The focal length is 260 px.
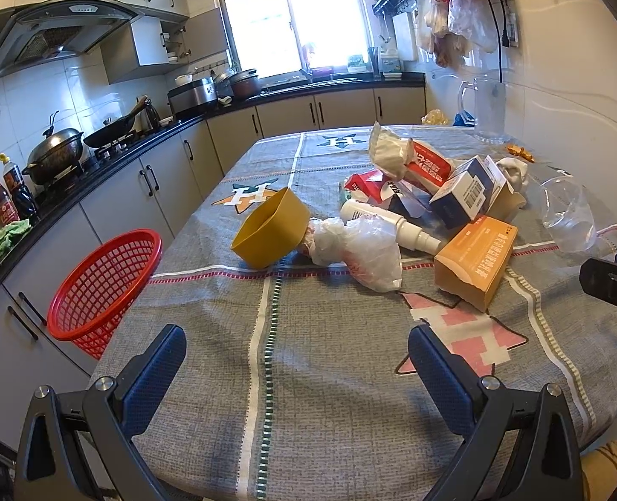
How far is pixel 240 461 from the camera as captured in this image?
103 mm

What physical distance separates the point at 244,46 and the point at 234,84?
0.46m

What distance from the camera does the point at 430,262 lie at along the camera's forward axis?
0.683 ft

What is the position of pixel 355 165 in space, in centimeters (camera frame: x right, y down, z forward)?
(7.8, -13.8, 40.5)

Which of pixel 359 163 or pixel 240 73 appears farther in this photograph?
pixel 240 73

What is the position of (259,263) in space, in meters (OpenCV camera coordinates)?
(-0.041, 0.011, 0.217)

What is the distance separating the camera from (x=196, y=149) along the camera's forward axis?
139.1 cm

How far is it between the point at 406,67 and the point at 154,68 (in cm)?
182.7

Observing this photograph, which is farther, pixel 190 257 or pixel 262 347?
pixel 190 257

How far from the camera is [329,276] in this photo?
0.704ft

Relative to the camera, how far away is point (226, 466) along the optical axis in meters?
0.10

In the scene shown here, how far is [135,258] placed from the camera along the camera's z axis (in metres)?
0.35

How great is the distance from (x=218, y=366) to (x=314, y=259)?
107 mm

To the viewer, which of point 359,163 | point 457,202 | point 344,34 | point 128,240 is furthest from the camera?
point 344,34

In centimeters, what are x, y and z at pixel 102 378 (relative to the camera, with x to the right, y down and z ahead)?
(-6.7, 4.3, 5.8)

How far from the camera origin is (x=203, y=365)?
159mm

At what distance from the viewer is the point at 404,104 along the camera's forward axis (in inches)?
53.93

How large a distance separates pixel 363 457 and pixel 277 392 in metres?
0.06

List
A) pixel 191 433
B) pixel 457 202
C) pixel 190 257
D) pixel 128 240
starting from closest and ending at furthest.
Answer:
1. pixel 191 433
2. pixel 457 202
3. pixel 190 257
4. pixel 128 240

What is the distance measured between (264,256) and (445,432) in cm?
18.1

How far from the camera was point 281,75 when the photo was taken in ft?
5.86

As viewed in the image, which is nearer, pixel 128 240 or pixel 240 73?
pixel 128 240

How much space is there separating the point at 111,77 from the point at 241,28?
1139 millimetres
